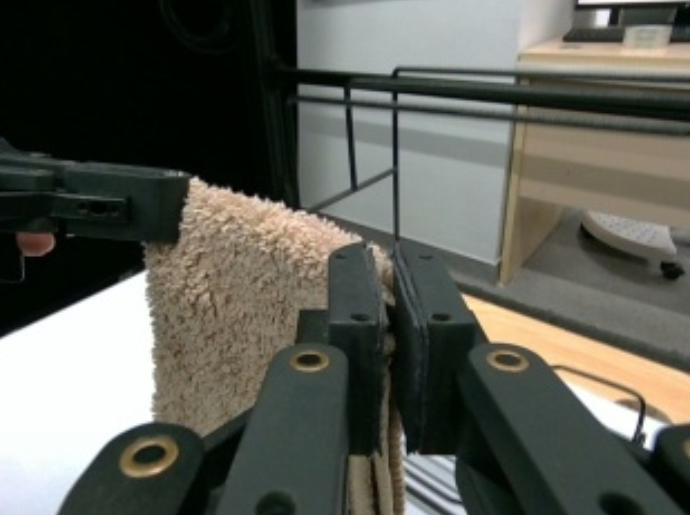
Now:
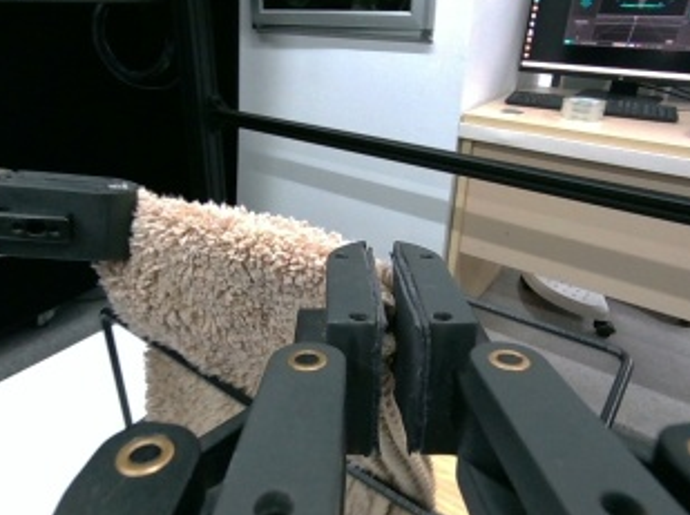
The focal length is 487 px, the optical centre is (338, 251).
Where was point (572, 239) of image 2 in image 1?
[638, 172]
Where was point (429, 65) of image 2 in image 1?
[484, 6]
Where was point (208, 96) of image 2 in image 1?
[267, 56]
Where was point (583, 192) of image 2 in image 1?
[652, 108]
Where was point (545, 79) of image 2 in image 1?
[604, 16]
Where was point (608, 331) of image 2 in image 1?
[676, 272]
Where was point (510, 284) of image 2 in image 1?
[570, 233]
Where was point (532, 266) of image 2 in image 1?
[596, 204]
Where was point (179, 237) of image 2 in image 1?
moved
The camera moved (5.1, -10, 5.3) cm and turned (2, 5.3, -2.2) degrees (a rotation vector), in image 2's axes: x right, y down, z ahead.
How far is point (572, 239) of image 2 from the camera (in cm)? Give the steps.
Same point in image 1: (638, 172)
Lens distortion: small
Without the rotation = (638, 172) rotated by (-2, -5.3, 2.2) degrees = (580, 203)
Disparity in y = 203 - 239 = -36 px
Pixels from centre = 203 - 251 = -48 px
Depth = (focal length * move down - pixels from centre * move ahead) / disparity = (487 * (-10) - (-48) * 5.3) / (-36) = (-4870 - (-254.4)) / (-36) = -4615.6 / (-36) = 128.2 cm
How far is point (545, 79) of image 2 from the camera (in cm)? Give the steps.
Same point in image 1: (604, 16)
Lens distortion: small
Without the rotation = (604, 16) rotated by (-2, -5.3, 2.2) degrees = (553, 55)
Disparity in y = 55 - 79 = -24 px
Pixels from centre = 55 - 251 = -196 px
Depth = (focal length * move down - pixels from centre * move ahead) / disparity = (487 * (-10) - (-196) * 5.3) / (-24) = (-4870 - (-1038.8)) / (-24) = -3831.2 / (-24) = 159.6 cm
